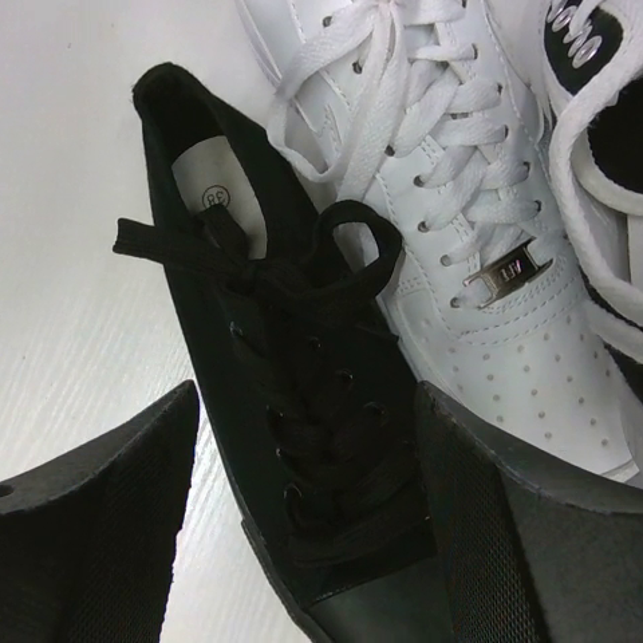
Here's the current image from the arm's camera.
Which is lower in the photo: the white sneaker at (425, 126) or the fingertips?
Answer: In the photo, the fingertips appear lower than the white sneaker at (425, 126).
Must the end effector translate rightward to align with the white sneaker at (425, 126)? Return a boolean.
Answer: true
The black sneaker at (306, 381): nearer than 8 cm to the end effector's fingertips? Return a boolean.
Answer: true
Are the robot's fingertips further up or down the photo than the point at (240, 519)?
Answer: In the photo, the robot's fingertips appear further up.
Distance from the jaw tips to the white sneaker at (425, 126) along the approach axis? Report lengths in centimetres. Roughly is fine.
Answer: 6 cm in the pointing direction.
